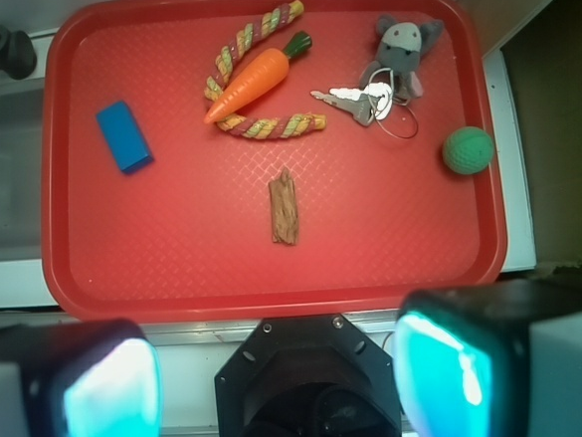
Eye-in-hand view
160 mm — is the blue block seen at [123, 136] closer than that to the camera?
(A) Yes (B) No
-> B
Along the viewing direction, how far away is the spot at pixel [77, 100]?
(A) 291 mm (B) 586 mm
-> A
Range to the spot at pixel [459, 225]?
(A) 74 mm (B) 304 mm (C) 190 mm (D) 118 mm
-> B
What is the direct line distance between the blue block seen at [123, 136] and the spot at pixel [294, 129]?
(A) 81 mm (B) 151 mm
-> B
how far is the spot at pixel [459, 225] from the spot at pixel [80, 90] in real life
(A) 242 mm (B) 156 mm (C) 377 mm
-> C
